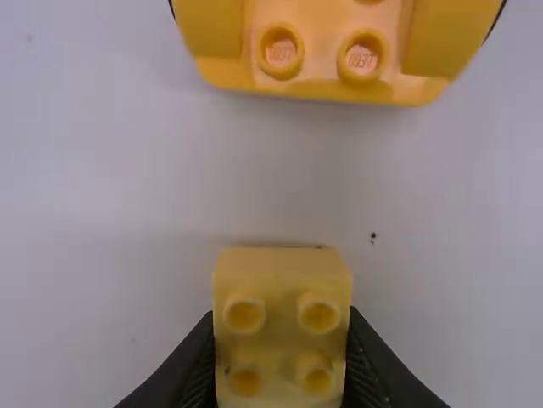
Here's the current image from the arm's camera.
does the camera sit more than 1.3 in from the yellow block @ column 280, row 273 yep
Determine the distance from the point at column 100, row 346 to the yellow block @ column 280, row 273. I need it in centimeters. The distance separating the point at column 100, row 346 and the yellow block @ column 280, row 273 is roughly 7.9 cm.
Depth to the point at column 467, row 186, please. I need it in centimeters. From the viewpoint of this photo, the point at column 467, row 186 is 8.9 cm away.
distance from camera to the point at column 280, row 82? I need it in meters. Along the camera's viewing axis, the point at column 280, row 82 is 0.068 m out.
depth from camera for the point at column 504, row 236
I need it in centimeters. Along the camera's viewing axis, the point at column 504, row 236 is 9.1 cm out.
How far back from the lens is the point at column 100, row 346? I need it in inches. In this image, the depth of the point at column 100, row 346 is roughly 4.4 in.
